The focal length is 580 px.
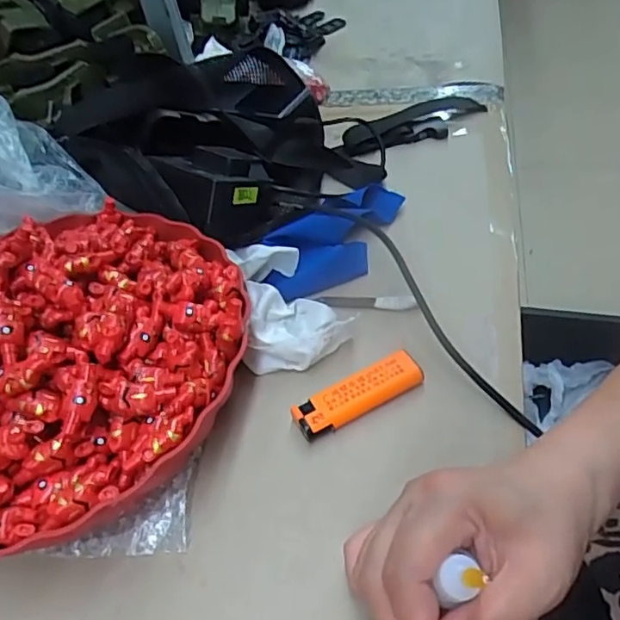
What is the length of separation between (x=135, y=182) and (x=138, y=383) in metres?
0.191

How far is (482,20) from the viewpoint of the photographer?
968 mm

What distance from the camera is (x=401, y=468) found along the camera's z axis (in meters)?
0.322

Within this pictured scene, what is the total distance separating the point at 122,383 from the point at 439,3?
0.919 m

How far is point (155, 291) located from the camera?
13.81 inches

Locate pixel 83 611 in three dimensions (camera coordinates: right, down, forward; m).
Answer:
(-0.114, 0.152, 0.293)

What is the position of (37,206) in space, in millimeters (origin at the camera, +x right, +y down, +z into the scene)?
(-195, -74, 418)

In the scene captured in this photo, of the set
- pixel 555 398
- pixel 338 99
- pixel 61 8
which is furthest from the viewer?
pixel 555 398

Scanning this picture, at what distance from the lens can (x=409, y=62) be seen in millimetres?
691

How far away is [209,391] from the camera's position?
12.48 inches

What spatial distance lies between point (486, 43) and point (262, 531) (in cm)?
95.4

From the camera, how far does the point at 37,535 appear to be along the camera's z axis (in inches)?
10.84

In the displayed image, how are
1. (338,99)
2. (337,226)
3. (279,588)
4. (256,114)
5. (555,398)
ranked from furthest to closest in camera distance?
1. (555,398)
2. (338,99)
3. (256,114)
4. (337,226)
5. (279,588)

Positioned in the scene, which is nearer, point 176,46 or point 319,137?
point 319,137

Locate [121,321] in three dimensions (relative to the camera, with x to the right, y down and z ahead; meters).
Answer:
(-0.103, 0.006, 0.320)

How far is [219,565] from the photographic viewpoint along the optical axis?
29.9 cm

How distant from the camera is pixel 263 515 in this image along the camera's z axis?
313mm

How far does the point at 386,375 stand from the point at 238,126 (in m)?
0.268

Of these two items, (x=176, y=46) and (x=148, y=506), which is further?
(x=176, y=46)

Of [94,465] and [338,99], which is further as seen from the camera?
[338,99]

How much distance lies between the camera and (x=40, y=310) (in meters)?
0.331

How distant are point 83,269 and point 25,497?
132 millimetres

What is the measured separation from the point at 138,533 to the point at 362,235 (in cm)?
25.5
